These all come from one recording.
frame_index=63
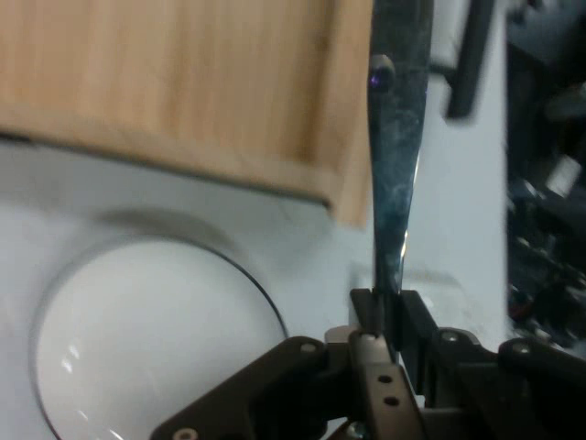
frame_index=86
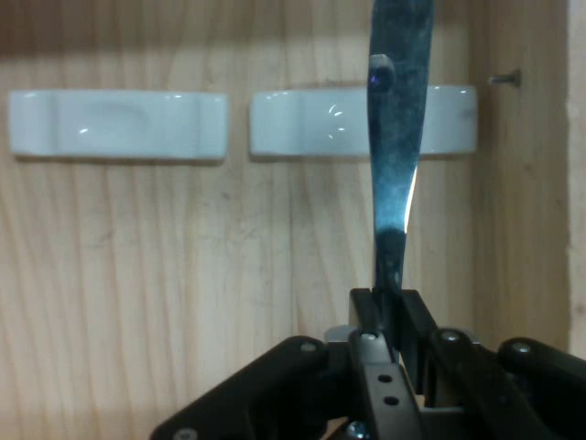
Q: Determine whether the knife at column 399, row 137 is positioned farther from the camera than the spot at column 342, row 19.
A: No.
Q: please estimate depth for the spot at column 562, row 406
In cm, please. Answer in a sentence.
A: The camera depth at the spot at column 562, row 406 is 12.1 cm.
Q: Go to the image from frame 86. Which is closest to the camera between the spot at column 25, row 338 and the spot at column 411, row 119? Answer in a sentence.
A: Between the spot at column 25, row 338 and the spot at column 411, row 119, the one closer to the camera is the spot at column 411, row 119.
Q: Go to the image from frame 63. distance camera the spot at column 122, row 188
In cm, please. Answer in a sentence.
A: The distance from the camera to the spot at column 122, row 188 comes out to 38.7 cm.
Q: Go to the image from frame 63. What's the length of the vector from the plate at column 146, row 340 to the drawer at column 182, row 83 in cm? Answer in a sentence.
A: The distance from the plate at column 146, row 340 to the drawer at column 182, row 83 is 18.0 cm.
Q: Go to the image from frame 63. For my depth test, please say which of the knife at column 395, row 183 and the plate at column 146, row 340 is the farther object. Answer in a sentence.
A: Between the plate at column 146, row 340 and the knife at column 395, row 183, the one that lies farther from the camera is the plate.
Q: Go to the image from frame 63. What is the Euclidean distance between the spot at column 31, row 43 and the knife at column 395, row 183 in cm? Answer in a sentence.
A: The real-world distance between the spot at column 31, row 43 and the knife at column 395, row 183 is approximately 31.6 cm.
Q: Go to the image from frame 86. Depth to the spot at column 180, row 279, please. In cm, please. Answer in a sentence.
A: Measured from the camera, the spot at column 180, row 279 is 30.8 cm away.
